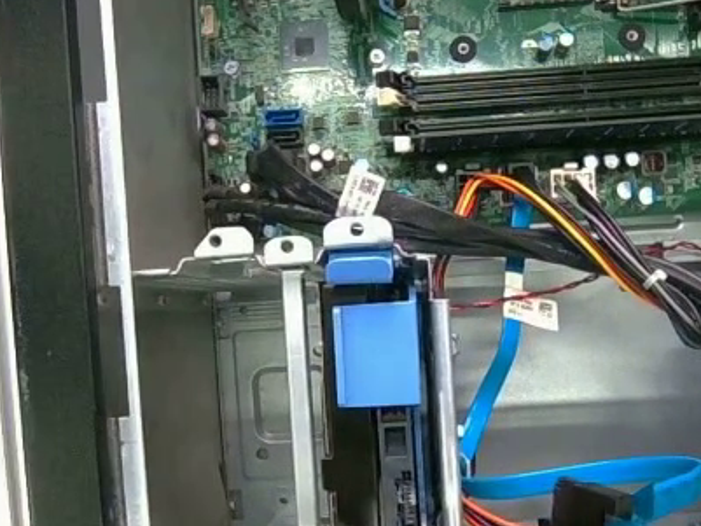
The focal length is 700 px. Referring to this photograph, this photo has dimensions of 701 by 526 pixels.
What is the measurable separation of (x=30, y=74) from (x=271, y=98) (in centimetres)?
16.3

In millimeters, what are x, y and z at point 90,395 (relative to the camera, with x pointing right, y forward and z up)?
(-61, 163, -31)

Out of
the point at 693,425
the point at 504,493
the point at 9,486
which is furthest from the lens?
the point at 9,486

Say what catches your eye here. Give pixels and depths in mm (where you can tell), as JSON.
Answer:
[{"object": "blue flat cable", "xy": [668, 490]}, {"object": "disk", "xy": [380, 362], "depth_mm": 174}]

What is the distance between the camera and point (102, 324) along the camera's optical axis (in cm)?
16.8

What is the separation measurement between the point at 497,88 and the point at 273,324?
0.486 ft

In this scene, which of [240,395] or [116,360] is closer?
[116,360]

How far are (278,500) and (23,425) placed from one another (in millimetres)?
185

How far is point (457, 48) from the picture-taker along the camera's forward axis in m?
0.319

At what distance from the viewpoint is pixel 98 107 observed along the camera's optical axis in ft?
0.566

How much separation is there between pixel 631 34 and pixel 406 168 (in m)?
0.117

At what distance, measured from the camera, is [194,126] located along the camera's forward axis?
1.016ft

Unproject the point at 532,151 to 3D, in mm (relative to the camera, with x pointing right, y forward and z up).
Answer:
(80, 308, 49)

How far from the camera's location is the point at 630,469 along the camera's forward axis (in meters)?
0.207

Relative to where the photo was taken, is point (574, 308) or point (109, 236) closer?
point (109, 236)

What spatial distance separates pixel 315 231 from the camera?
0.266m

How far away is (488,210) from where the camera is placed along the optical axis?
0.293 meters

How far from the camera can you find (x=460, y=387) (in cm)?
32.8
